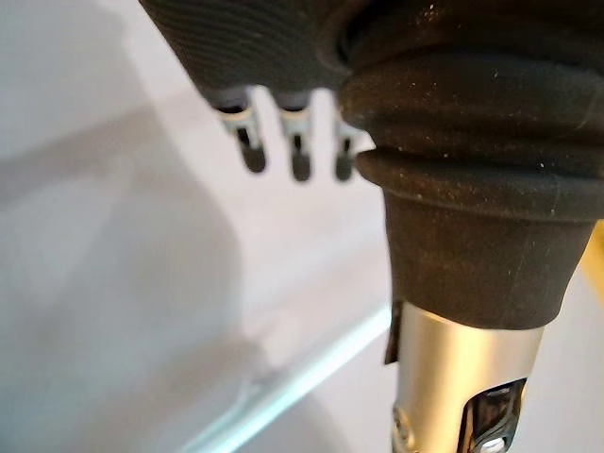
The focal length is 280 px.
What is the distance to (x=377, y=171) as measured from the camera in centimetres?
7.6

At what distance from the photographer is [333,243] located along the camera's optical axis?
1.798 ft

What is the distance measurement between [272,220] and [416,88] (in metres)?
0.477

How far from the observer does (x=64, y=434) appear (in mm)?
400

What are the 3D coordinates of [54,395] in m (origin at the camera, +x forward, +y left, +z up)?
(0.404, 0.368, -0.229)

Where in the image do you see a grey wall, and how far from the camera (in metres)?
(112, 284), 0.447 metres

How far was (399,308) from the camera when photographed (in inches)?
3.63

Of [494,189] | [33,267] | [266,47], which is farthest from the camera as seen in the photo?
[33,267]

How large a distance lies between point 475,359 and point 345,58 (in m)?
0.092

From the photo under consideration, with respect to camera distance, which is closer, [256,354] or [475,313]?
[475,313]

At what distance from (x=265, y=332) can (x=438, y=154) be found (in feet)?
1.598

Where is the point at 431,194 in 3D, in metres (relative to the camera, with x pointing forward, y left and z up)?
(0.064, -0.027, 0.009)

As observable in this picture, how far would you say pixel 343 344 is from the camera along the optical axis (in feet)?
1.728

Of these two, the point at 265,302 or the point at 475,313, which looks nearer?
the point at 475,313

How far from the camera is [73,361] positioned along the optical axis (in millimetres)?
417

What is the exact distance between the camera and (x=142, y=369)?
1.445 feet

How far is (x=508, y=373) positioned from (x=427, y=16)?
0.308 ft

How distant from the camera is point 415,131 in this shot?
0.066 metres
